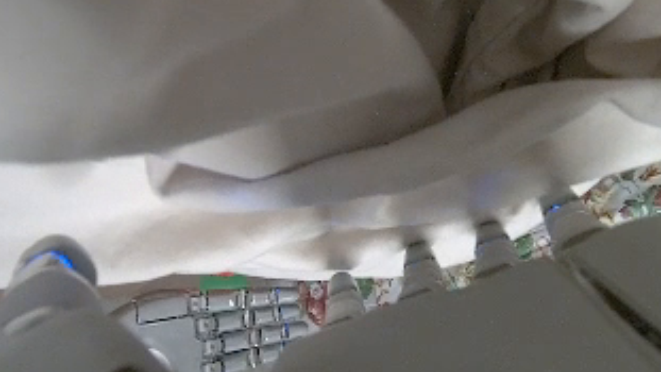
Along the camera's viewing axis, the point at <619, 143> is 0.100 m out.
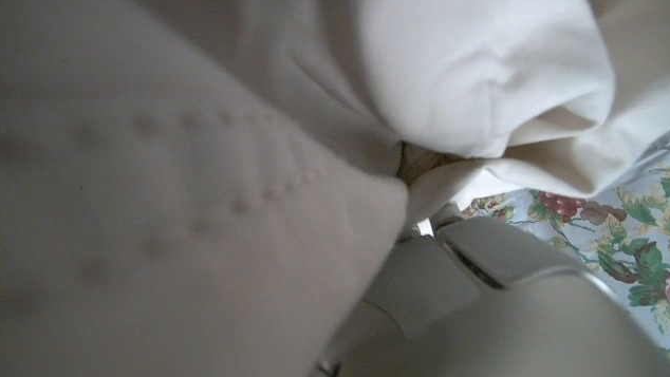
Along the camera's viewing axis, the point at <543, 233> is 0.456 m out.
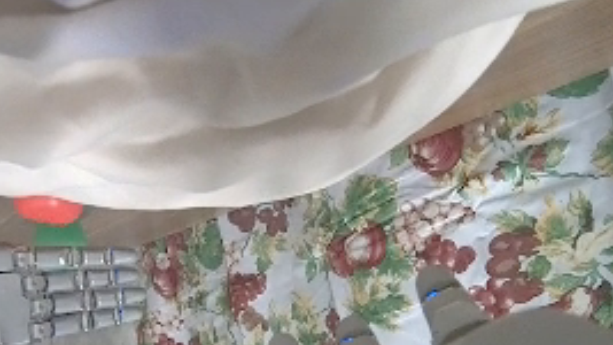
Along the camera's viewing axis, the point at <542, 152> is 0.578 m out.
